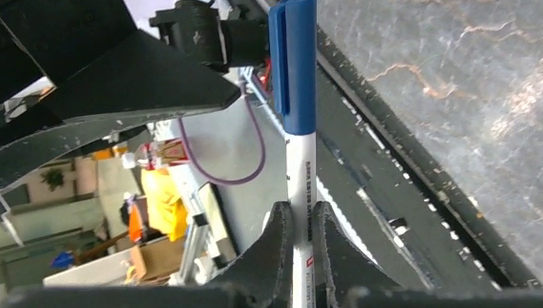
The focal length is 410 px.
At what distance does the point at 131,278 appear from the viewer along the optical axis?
3.353 m

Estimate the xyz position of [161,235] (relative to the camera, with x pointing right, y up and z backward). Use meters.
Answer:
(-0.918, -0.692, -3.571)

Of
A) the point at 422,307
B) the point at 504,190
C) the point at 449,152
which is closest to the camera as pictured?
the point at 422,307

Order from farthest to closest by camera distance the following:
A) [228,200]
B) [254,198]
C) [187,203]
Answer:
[187,203], [228,200], [254,198]

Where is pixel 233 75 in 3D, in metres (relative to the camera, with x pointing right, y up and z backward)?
(-0.059, 0.125, -0.668)

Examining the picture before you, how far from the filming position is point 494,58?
0.311 m

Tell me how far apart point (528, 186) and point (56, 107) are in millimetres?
321

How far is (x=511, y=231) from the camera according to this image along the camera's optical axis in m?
0.323

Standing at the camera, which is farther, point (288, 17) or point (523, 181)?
point (523, 181)

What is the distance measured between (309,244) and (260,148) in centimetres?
55.9

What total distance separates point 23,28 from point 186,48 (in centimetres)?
31.4

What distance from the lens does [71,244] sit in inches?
189.26

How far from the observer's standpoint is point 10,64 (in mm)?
200

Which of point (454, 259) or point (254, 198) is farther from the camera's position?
point (254, 198)

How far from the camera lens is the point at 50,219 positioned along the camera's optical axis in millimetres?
4805

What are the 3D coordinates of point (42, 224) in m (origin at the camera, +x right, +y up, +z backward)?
(-2.507, -0.776, -4.753)

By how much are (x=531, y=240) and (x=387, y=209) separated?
152 millimetres

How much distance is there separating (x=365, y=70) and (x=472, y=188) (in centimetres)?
16.6

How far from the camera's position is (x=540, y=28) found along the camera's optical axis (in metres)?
0.278

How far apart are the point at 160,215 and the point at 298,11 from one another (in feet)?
10.787

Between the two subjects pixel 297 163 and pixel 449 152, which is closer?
pixel 297 163

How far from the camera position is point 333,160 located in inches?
19.80

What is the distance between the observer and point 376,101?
1.425ft
